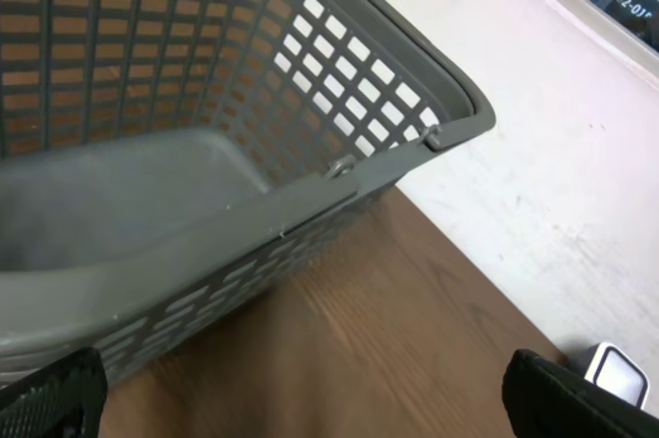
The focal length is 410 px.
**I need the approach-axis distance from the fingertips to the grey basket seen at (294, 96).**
The grey basket seen at (294, 96): 0.411 metres.

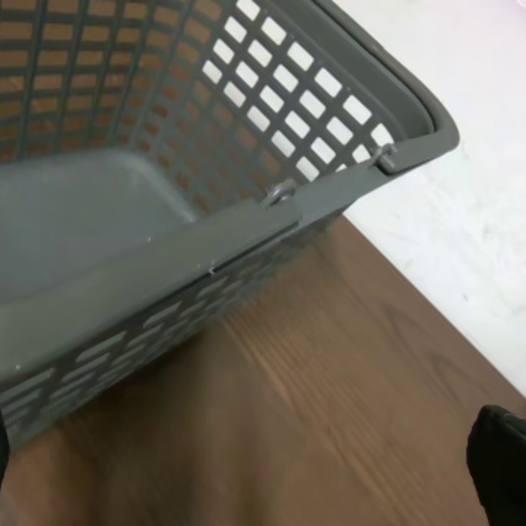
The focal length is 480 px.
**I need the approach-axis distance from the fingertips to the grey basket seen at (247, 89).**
The grey basket seen at (247, 89): 0.400 metres.

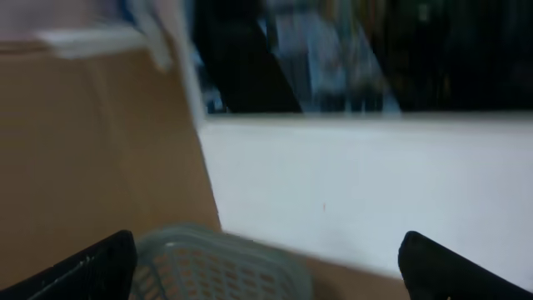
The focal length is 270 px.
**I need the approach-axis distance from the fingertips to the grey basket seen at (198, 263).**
The grey basket seen at (198, 263): 0.262 metres.

